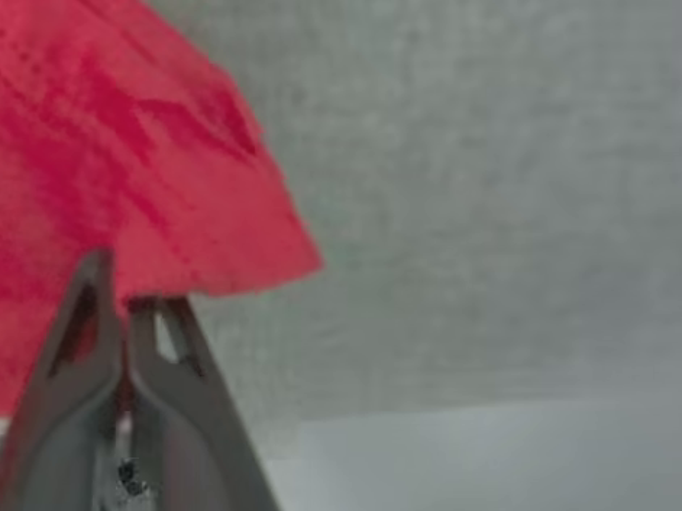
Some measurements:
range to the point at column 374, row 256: 139 mm
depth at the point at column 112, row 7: 104 mm
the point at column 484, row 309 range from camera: 148 mm
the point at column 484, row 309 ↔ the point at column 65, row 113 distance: 87 mm
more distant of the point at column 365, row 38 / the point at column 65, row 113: the point at column 365, row 38
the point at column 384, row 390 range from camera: 152 mm
